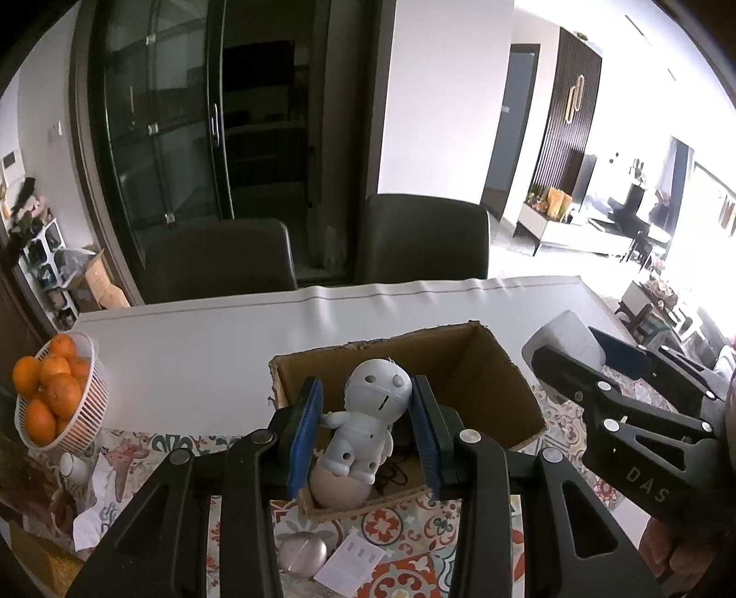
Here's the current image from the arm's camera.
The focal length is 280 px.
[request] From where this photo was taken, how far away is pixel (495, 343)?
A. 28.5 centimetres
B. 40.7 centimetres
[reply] A
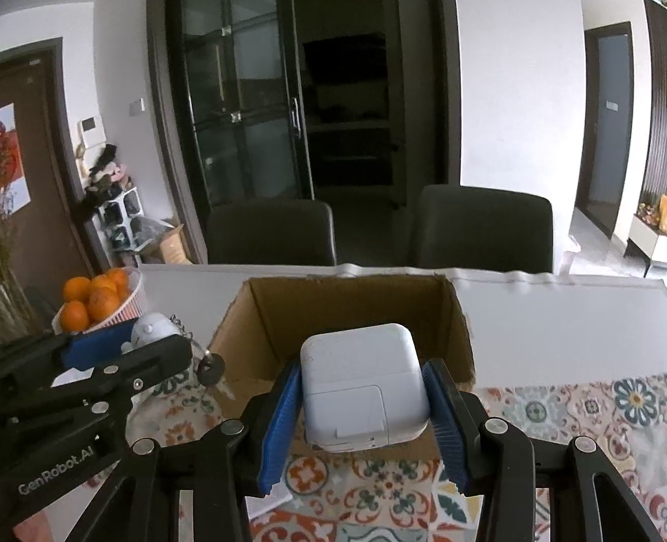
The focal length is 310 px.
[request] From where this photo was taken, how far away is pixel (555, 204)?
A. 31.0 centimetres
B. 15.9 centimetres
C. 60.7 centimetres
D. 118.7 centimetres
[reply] D
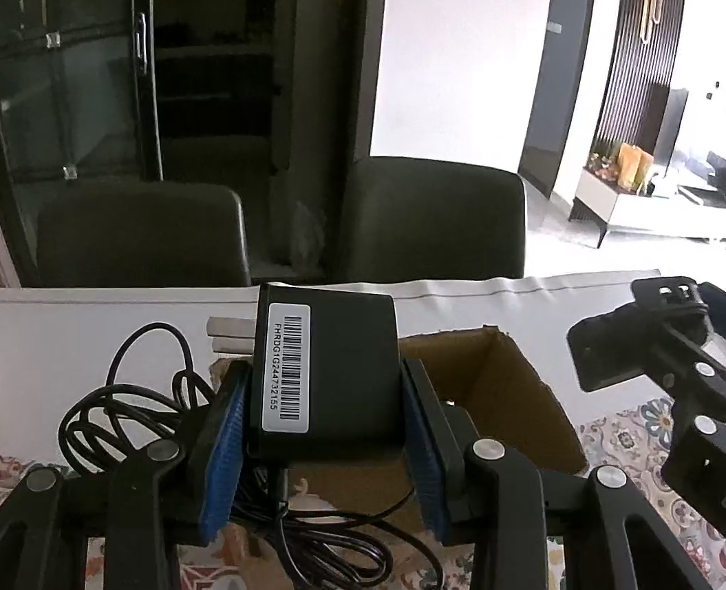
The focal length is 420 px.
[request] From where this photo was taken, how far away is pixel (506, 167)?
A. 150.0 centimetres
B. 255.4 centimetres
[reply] A
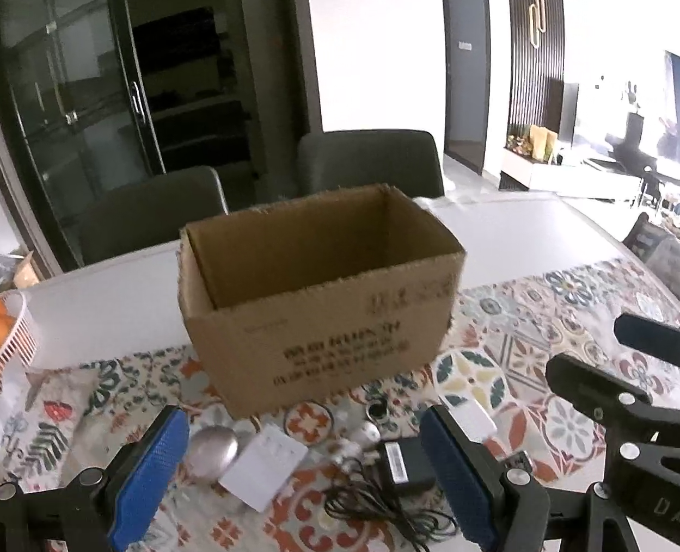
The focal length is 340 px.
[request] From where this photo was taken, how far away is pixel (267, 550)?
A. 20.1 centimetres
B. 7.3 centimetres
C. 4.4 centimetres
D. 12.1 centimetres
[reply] A
